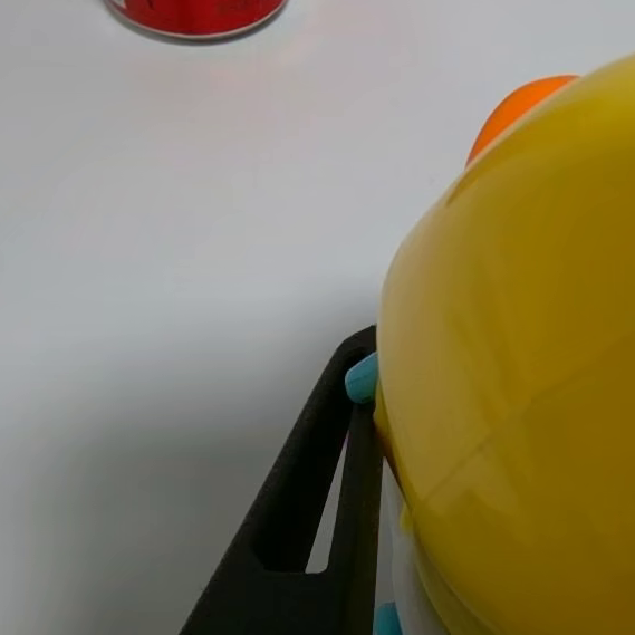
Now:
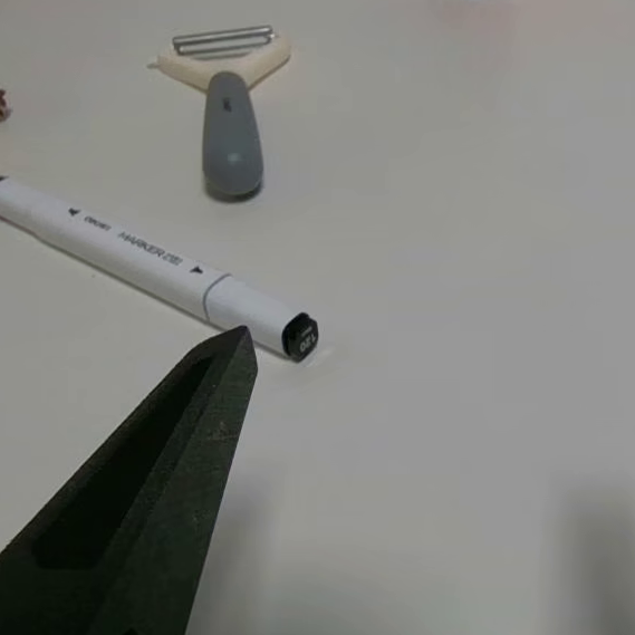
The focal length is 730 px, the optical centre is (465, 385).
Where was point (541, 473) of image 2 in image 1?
out of view
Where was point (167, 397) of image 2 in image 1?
on the gripper
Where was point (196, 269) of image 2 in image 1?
out of view
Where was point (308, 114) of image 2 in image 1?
out of view
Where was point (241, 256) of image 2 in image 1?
out of view
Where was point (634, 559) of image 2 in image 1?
out of view
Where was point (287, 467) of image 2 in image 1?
out of view
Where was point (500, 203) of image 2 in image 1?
out of view
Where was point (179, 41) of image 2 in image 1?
out of view
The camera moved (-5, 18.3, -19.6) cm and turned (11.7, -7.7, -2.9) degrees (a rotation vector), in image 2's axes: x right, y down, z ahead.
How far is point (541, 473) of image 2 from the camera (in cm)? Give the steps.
Match in image 1: out of view, so can't triangulate
Estimated depth ~ 20.8 cm
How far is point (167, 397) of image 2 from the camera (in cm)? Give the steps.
Match in image 1: it moves with the camera, so can't triangulate
Estimated depth ~ 10.5 cm
